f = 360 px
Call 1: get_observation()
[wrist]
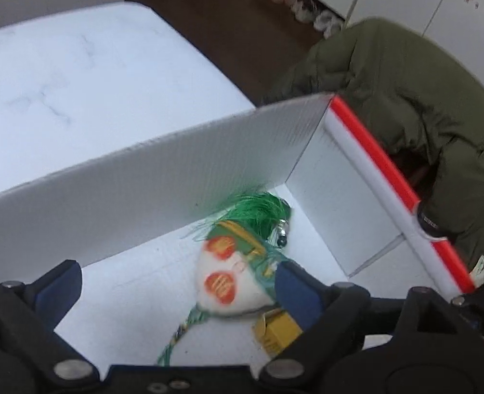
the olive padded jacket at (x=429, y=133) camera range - 565 mm.
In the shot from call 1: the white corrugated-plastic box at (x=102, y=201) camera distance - 199 mm.
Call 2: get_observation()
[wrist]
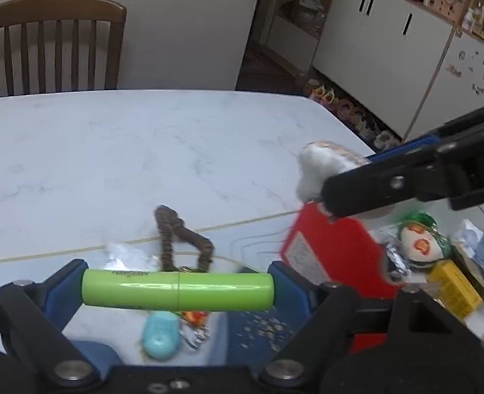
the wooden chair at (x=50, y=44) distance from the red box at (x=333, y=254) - 1041 mm.
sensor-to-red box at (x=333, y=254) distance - 306 mm.
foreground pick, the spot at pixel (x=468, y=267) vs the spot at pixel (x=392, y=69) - The spot at pixel (x=468, y=267).
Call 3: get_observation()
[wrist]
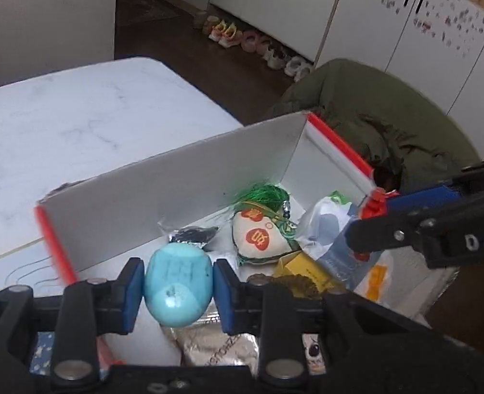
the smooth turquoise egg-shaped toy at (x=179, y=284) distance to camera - 139 mm.
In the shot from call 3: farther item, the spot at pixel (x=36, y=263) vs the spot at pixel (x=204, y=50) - The spot at pixel (x=204, y=50).
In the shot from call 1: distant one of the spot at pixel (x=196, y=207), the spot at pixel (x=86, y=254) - The spot at pixel (x=196, y=207).
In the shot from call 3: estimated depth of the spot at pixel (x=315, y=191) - 415 mm.
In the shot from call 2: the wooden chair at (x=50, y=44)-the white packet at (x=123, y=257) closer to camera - The white packet.
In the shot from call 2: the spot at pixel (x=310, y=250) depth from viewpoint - 334 mm.
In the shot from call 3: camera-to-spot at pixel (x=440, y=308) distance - 1274 mm.
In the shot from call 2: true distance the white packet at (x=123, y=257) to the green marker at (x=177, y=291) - 202 mm.
